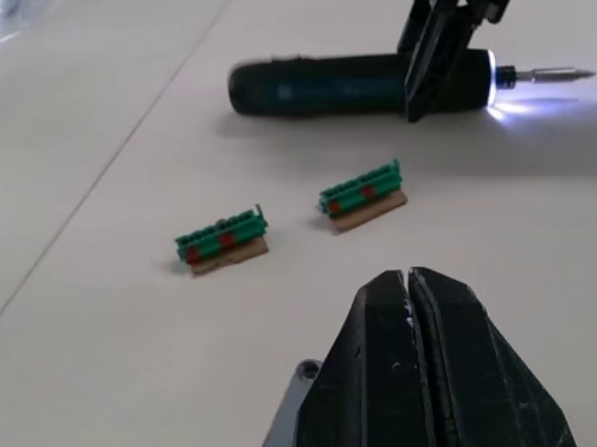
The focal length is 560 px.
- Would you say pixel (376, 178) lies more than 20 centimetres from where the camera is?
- yes
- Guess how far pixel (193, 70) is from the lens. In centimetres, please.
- I'd say 43.8 centimetres.
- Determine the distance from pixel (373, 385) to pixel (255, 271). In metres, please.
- 0.223 metres
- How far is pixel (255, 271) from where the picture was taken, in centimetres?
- Somewhere near 28.4 centimetres.
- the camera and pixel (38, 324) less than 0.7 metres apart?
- yes
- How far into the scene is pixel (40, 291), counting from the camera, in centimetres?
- That's 29.4 centimetres.
